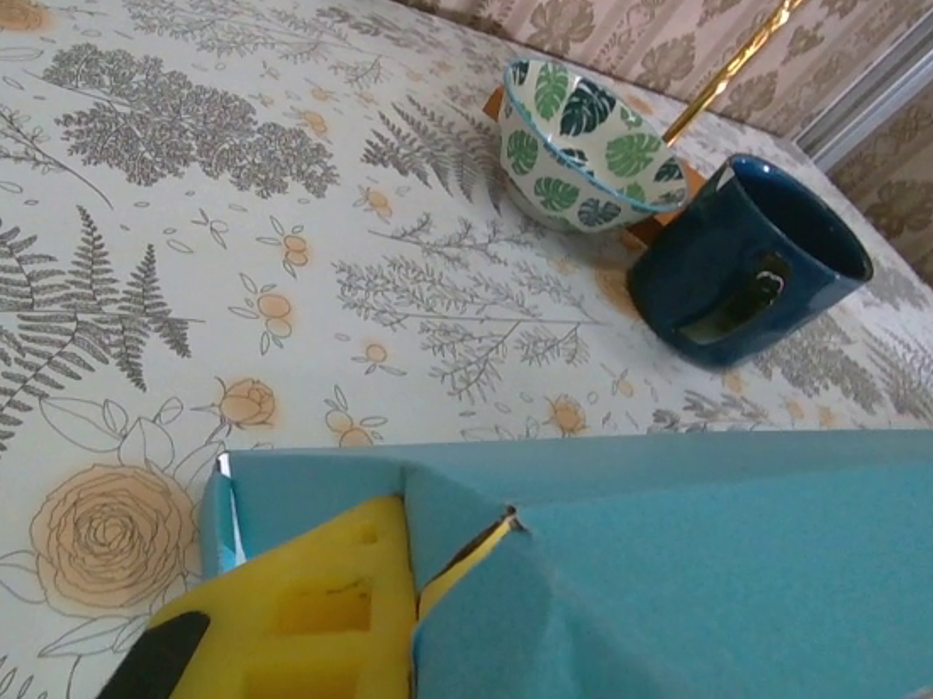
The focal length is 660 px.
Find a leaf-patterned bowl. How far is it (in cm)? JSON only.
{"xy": [567, 177], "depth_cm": 32.5}
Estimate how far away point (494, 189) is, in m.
0.381
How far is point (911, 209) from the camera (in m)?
0.718
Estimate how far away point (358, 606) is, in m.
0.071
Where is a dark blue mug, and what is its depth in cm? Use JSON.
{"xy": [757, 258], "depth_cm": 30.8}
